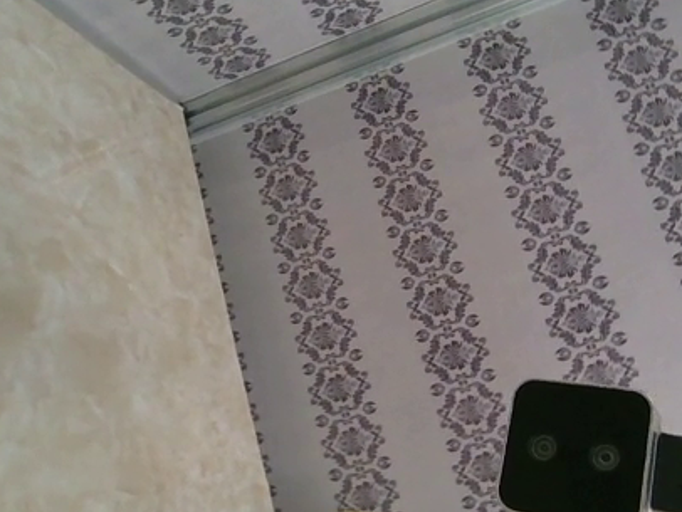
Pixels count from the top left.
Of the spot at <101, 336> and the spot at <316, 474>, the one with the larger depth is the spot at <316, 474>.
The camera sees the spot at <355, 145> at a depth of 765 mm.
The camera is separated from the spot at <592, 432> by 187 mm.
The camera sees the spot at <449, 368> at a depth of 685 mm.
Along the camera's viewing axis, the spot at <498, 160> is 712 mm out.
